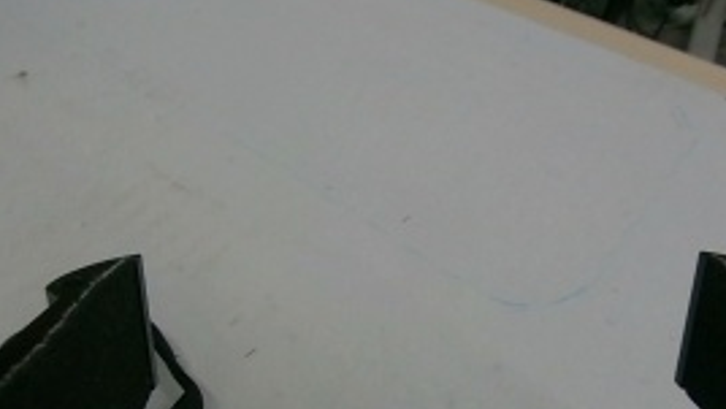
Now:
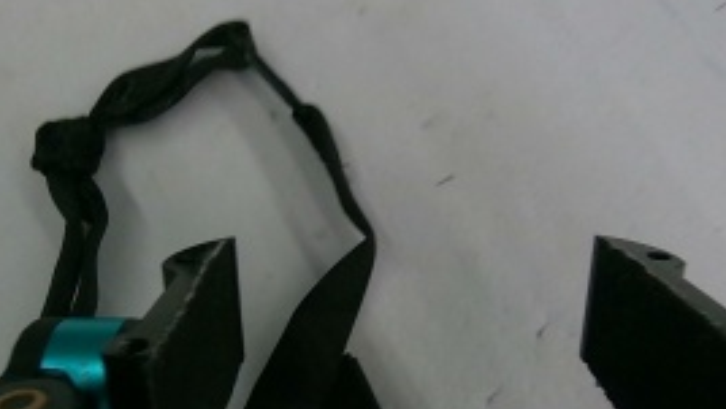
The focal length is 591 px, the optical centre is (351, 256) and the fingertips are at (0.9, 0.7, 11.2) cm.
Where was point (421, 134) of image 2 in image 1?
[229, 329]
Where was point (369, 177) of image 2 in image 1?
[196, 362]
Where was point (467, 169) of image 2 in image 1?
[264, 343]
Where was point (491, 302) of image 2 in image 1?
out of view
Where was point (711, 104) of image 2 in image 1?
[414, 269]
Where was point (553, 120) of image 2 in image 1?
[316, 301]
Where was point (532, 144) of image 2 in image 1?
[305, 318]
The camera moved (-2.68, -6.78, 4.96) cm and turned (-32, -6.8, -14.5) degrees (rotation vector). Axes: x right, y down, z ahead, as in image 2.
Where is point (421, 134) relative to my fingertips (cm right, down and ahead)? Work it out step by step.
Match in image 1: (229, 329)
Lens distortion: small
Without the rotation = (229, 329) rotated by (32, 6.8, 14.5) degrees = (322, -42)
Shift in y = -42 - 134 = -176 px
Pixels from centre = -42 - 256 = -298 px
Depth = (focal length · move down - pixels from centre · move ahead) / shift = (591 · (-6.78) - (-298) · 4.96) / (-176) = (-4006.98 - (-1478.08)) / (-176) = -2528.9 / (-176) = 14.4 cm
Right of the camera = (x - centre x) · depth / focal length = (421 - 351) · 14.4 / 591 = 1.7 cm
Down from the camera = (y - centre y) · depth / focal length = (134 - 256) · 14.4 / 591 = -3.0 cm
Offset = (right, down, depth) - fingertips = (1.7, -3.0, 14.4) - (0.9, 0.7, 11.2) = (0.8, -3.7, 3.2) cm
If I closed now, would that point be between the fingertips? no
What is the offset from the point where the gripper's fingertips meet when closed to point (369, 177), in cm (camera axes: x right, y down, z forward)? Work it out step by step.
Match in image 1: (196, 362)
Lens distortion: small
Without the rotation = (196, 362) rotated by (32, 6.8, 14.5) degrees = (283, -13)
Shift in y = -13 - 177 = -190 px
Pixels from centre = -13 - 256 = -269 px
Depth = (focal length · move down - pixels from centre · move ahead) / shift = (591 · (-6.78) - (-269) · 4.96) / (-190) = (-4006.98 - (-1334.24)) / (-190) = -2672.74 / (-190) = 14.1 cm
Right of the camera = (x - centre x) · depth / focal length = (369 - 351) · 14.1 / 591 = 0.4 cm
Down from the camera = (y - centre y) · depth / focal length = (177 - 256) · 14.1 / 591 = -1.9 cm
Offset = (right, down, depth) - fingertips = (0.4, -1.9, 14.1) - (0.9, 0.7, 11.2) = (-0.5, -2.6, 2.9) cm
If I closed now, would that point be between the fingertips? no
